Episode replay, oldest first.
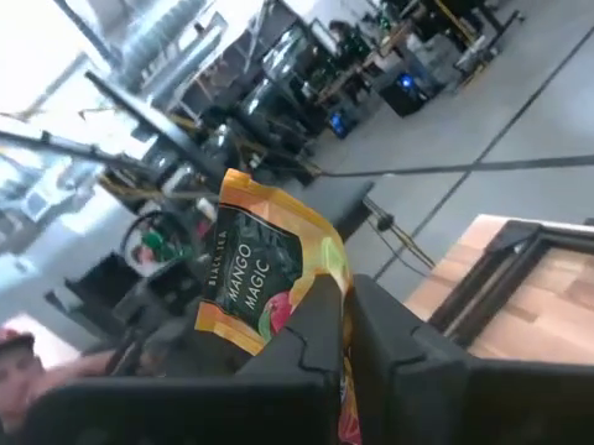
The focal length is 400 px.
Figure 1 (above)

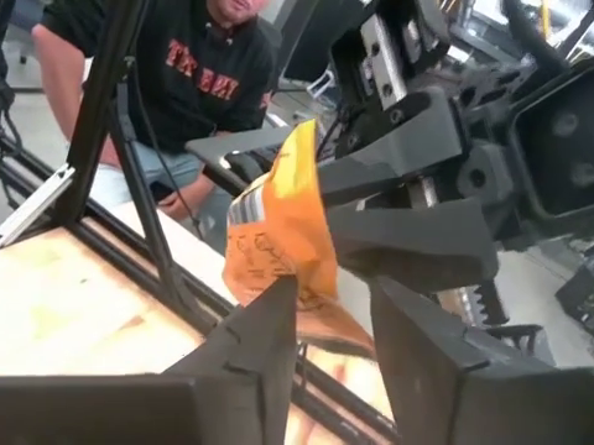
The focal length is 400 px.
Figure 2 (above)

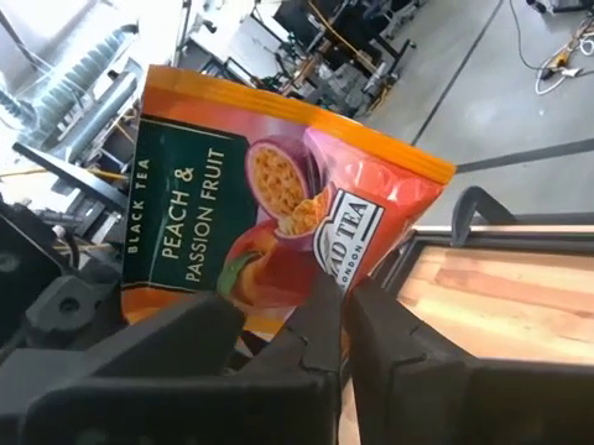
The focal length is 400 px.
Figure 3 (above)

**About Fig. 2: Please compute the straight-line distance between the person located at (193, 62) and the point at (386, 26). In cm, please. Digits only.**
99

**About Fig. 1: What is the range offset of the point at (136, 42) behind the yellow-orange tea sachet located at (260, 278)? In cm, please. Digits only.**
394

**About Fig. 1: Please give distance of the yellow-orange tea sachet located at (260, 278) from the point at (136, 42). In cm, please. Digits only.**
464

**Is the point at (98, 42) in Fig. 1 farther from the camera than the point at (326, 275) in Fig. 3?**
yes

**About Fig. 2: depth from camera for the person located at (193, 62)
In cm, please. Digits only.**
106

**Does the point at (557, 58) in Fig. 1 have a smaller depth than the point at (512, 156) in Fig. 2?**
no

